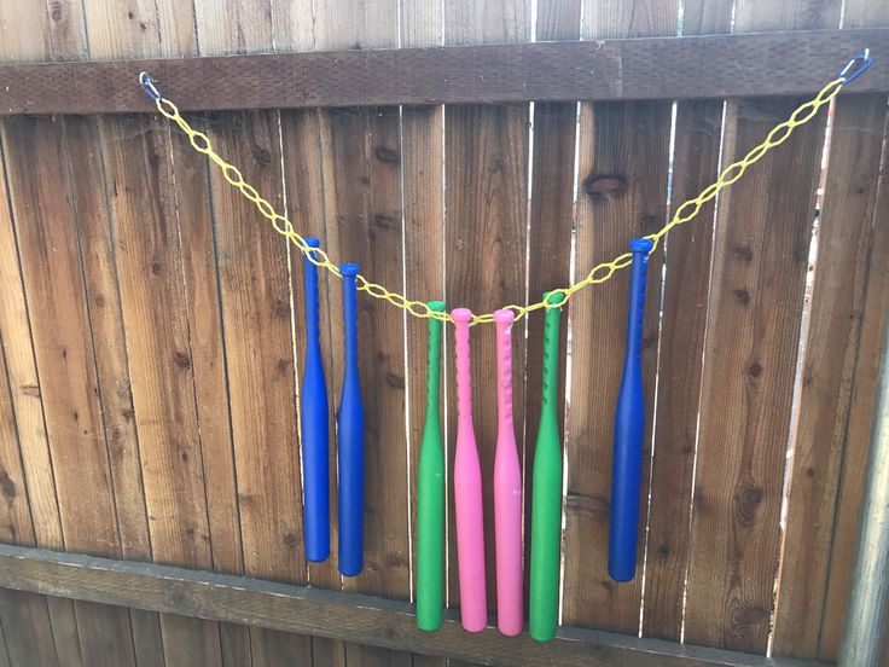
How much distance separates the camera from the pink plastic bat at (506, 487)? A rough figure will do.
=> The pink plastic bat at (506, 487) sits about 2.0 m away.
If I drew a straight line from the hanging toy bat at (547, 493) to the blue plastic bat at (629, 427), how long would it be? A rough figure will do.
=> approx 0.2 m
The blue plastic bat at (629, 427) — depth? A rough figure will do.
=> Around 1.9 m.
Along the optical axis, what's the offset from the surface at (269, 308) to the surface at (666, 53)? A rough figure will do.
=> Just about -0.3 m.
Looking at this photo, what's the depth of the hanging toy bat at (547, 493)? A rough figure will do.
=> 2.0 m from the camera.
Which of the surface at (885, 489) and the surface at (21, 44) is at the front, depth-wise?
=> Closer: the surface at (885, 489)
